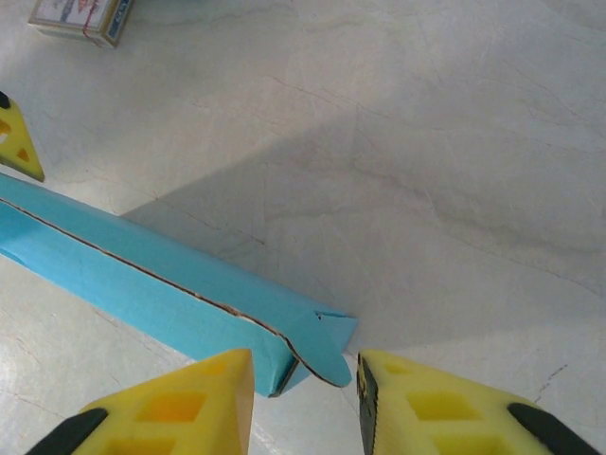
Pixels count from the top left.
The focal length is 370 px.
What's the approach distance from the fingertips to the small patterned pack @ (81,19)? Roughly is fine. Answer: 30 cm
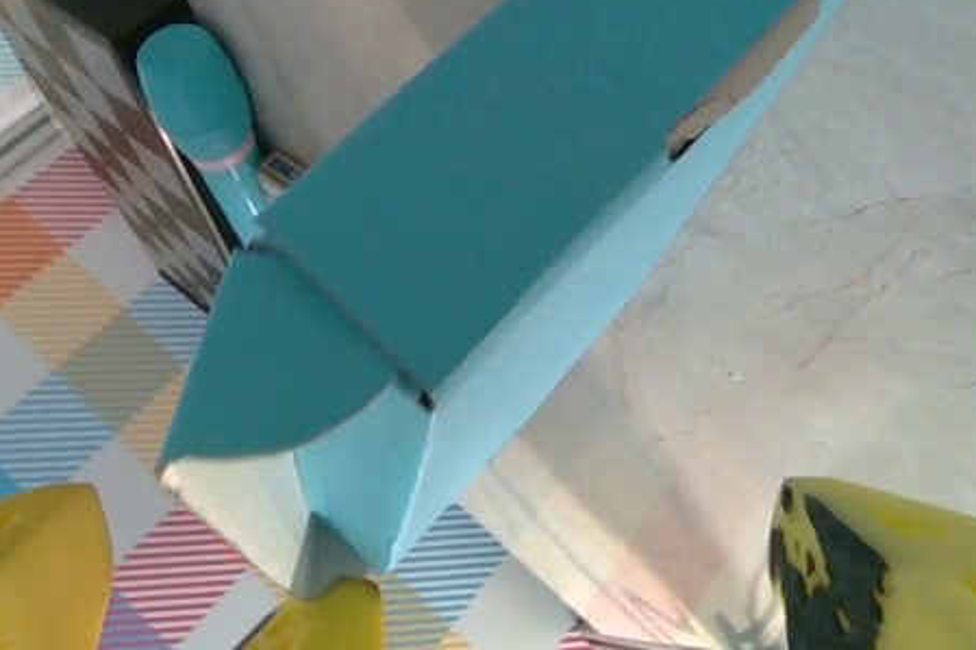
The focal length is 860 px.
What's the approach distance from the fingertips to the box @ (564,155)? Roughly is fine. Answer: 3 cm
